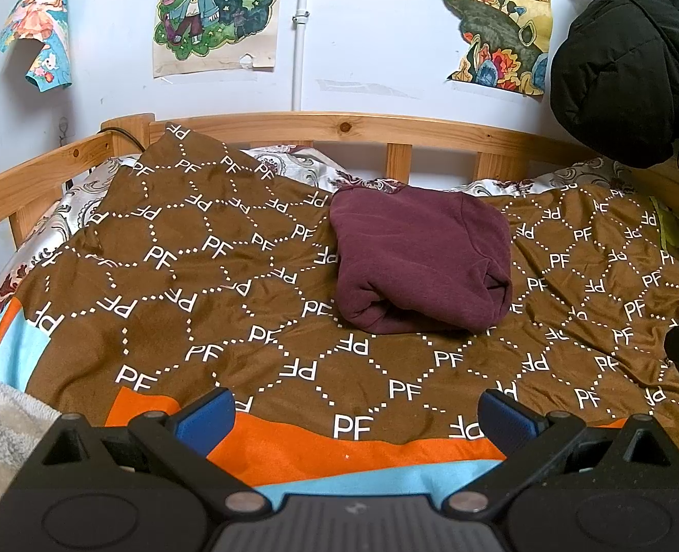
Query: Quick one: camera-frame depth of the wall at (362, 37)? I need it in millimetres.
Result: 626
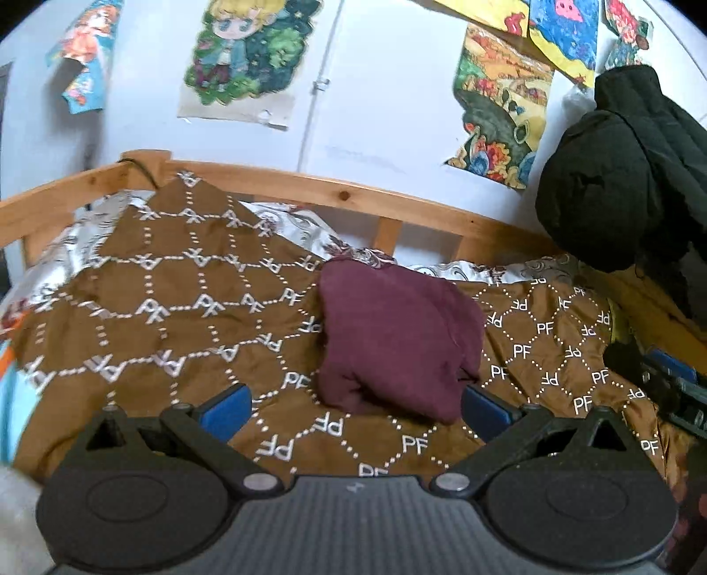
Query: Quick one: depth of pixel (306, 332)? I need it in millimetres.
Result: 434
